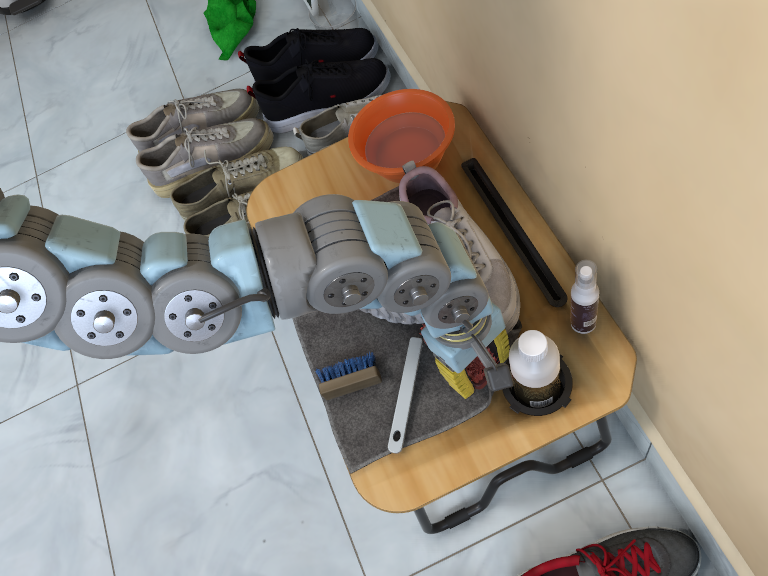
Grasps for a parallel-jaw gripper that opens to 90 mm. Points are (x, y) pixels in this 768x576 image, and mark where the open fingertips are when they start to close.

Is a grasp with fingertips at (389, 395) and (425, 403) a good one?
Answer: Yes

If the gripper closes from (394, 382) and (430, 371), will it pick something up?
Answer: Yes

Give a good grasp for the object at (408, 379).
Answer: [[393, 394], [422, 399]]

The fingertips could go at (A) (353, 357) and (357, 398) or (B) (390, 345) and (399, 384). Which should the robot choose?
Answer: A

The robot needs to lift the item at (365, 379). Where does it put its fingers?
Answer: [[350, 355], [363, 400]]

